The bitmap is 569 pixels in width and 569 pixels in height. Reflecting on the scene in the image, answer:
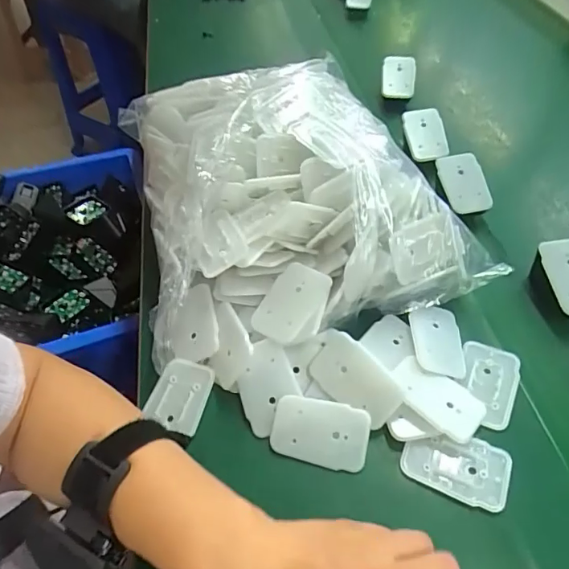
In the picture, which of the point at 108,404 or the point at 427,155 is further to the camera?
the point at 427,155

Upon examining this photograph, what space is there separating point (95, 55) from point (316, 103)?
3.376 ft

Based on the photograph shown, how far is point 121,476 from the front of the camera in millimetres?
266

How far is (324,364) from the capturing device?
0.37 metres

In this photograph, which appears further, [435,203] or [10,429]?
[435,203]

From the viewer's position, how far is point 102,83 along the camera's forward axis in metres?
1.27

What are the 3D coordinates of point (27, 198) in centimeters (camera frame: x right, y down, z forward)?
(-38.2, -12.9, 70.8)

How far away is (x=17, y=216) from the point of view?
666 millimetres

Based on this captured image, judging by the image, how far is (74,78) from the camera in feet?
4.48

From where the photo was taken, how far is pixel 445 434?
334mm

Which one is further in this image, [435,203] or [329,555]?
[435,203]

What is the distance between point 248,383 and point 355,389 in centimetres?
8.2

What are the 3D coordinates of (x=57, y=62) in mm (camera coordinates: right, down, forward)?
(-668, -654, 1399)

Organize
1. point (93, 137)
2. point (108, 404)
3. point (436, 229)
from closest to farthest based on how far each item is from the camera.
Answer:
point (108, 404)
point (436, 229)
point (93, 137)

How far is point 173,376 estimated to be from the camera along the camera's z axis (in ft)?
1.24

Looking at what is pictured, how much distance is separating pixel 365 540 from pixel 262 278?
0.21m

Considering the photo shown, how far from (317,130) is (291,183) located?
0.05 m

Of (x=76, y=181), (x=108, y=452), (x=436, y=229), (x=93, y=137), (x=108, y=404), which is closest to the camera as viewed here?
(x=108, y=452)

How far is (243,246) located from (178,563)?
0.23 m

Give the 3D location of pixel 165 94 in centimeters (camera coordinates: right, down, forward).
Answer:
(-11.8, -18.8, 47.1)

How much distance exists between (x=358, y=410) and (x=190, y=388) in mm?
128

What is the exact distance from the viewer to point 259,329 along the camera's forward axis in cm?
38.0

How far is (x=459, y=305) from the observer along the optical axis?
0.40 m
